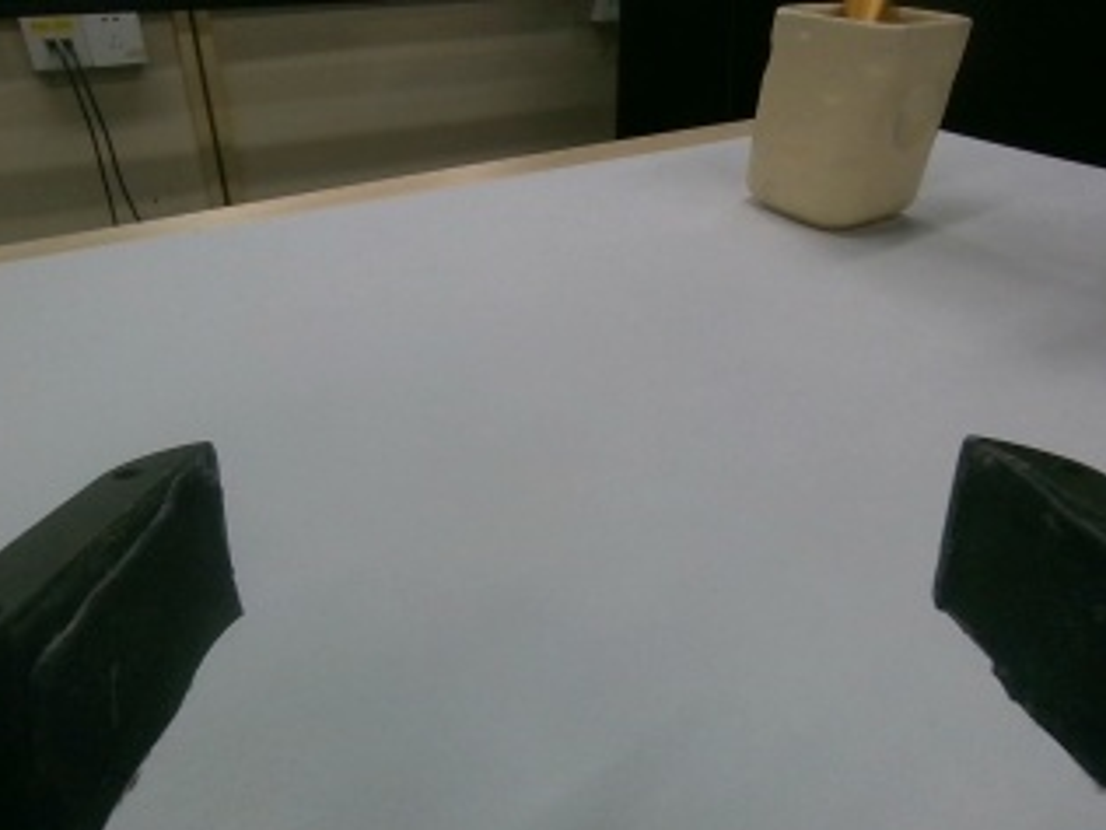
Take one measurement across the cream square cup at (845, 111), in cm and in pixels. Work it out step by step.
True size ≈ 9.7 cm
Edge pixels: (759, 95), (934, 129)
Size in the image = √((934 − 759)² + (129 − 95)²) = 178 px
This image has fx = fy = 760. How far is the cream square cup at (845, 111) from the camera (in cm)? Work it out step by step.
Distance = focal length × true size / size in the image = 760 × 9.7 / 178 = 41.4 cm
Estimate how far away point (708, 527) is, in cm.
23.2
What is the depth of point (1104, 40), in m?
0.774
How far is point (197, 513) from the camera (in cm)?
8.5
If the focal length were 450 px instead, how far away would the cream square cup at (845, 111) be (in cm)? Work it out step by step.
Distance = focal length × true size / size in the image = 450 × 9.7 / 178 = 24.5 cm
